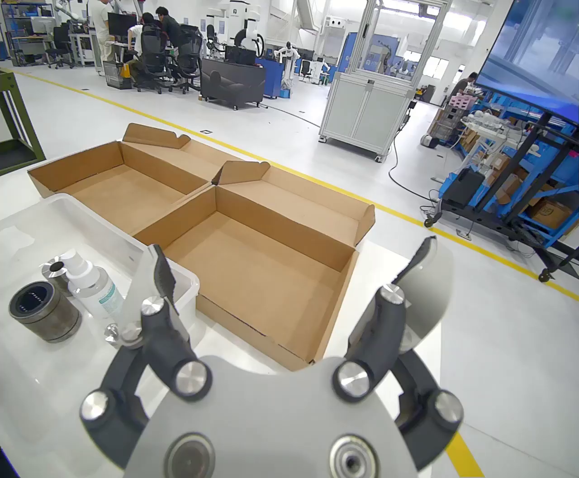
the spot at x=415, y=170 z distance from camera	247 cm
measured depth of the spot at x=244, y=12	245 cm
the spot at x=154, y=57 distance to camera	286 cm
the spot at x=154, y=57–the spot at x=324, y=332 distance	409 cm
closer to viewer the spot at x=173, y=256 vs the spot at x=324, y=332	the spot at x=324, y=332
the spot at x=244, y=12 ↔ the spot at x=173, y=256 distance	342 cm
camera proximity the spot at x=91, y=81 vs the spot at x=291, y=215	the spot at x=291, y=215
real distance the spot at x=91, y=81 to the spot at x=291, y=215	460 cm
